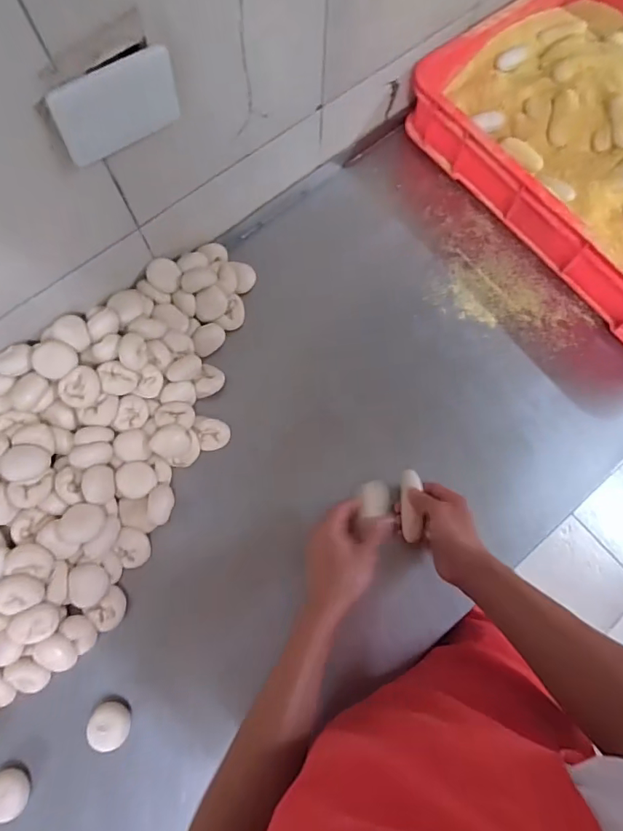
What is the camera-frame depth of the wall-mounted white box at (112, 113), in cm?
44.3
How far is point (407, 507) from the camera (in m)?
0.576
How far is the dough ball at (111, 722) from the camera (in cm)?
54.0
